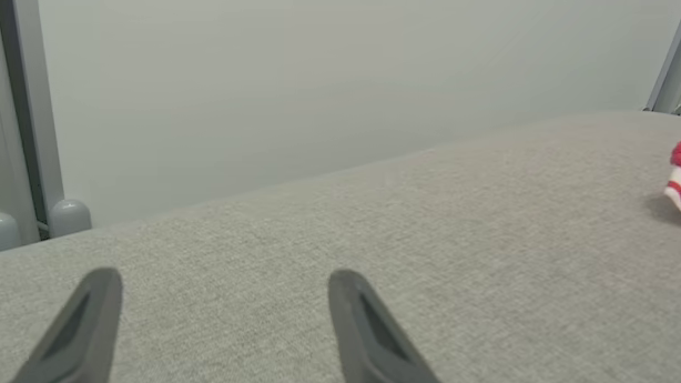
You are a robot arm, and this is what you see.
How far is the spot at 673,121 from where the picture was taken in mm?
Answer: Looks like 508 mm.
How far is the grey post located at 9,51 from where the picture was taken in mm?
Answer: Looks like 449 mm.
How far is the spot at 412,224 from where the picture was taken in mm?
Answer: Looks like 273 mm.
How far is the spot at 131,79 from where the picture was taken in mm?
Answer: Looks like 513 mm.
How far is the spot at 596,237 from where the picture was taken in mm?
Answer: Looks like 273 mm.
